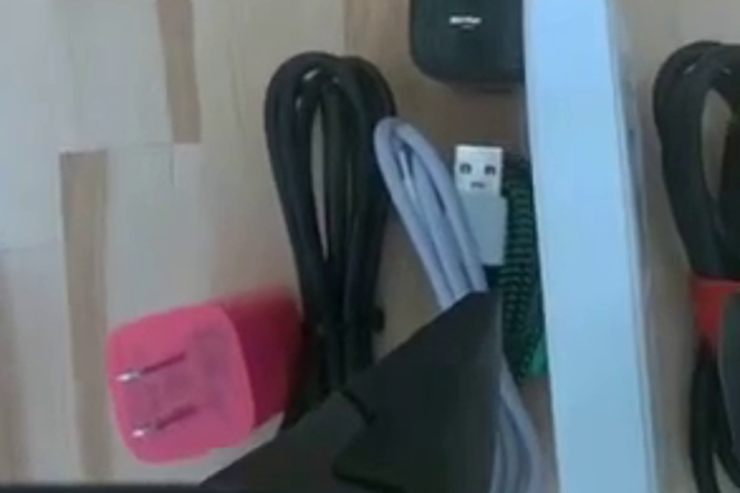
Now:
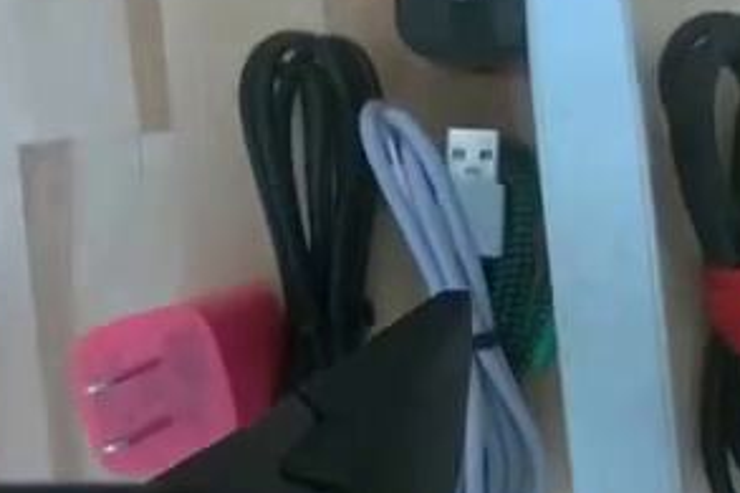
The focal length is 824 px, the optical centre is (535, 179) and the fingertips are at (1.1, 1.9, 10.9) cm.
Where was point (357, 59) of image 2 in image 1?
[373, 79]
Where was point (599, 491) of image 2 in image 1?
[584, 485]
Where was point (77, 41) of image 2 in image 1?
[115, 58]
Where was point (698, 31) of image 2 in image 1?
[688, 59]
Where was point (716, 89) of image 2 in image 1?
[703, 113]
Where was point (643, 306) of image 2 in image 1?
[625, 313]
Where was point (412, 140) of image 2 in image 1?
[423, 155]
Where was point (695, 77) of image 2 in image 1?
[685, 101]
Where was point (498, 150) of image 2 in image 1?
[502, 166]
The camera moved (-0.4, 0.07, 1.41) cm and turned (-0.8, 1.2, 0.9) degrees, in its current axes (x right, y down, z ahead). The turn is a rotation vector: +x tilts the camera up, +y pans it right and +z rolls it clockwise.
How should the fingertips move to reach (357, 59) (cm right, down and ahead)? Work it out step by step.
Match in image 1: (373, 79)
Lens distortion: small
Corrected for the turn = (373, 79) rotated by (0.8, -1.2, -0.9) degrees = (353, 70)
Disparity in y = 70 − 59 = 11 px
Pixels from centre = 70 − 179 = -109 px
Depth = (focal length × move down − pixels from centre × move ahead) ÷ disparity = (824 × 0.07 − (-109) × 1.41) ÷ 11 = (57.68 − (-153.69)) ÷ 11 = 211.37 ÷ 11 = 19.2 cm
Right of the camera = (x − centre x) × depth ÷ focal length = (357 − 535) × 19.2 ÷ 824 = -4.1 cm
Down from the camera = (y − centre y) × depth ÷ focal length = (59 − 179) × 19.2 ÷ 824 = -2.8 cm
Offset = (right, down, depth) − fingertips = (-4.1, -2.8, 19.2) − (1.1, 1.9, 10.9) = (-5.2, -4.7, 8.3) cm
Between the fingers? no
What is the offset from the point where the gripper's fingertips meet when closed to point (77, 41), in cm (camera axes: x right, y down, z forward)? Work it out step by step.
Match in image 1: (115, 58)
Lens distortion: small, but the parallax is too slight for a reliable depth
Depth ≈ 21.7 cm
Right of the camera ≈ -12.2 cm
Down from the camera ≈ -3.7 cm
Offset = (right, down, depth) − fingertips = (-12.2, -3.7, 21.7) − (1.1, 1.9, 10.9) = (-13.3, -5.6, 10.8) cm
Between the fingers? no
